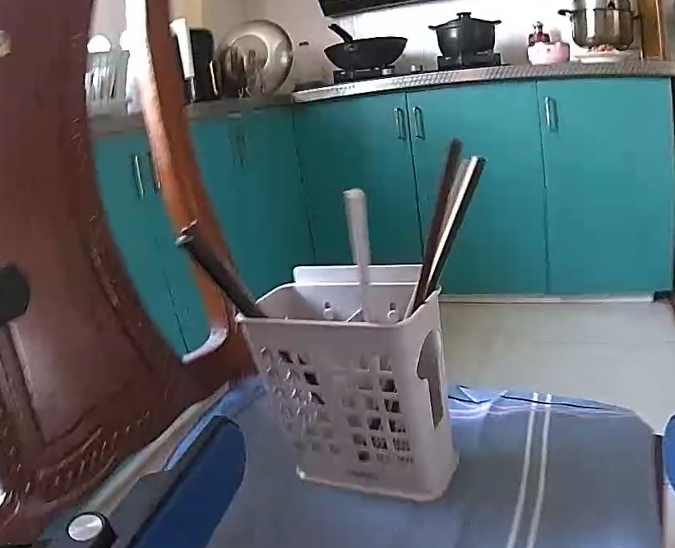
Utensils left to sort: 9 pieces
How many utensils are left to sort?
There are 9 pieces left to sort.
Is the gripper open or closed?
The gripper is open.
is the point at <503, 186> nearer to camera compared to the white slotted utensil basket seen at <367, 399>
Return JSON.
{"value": false}
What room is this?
A kitchen
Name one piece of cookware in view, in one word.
Wok
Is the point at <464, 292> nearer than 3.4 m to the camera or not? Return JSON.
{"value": true}
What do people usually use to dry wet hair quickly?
A hair dryer
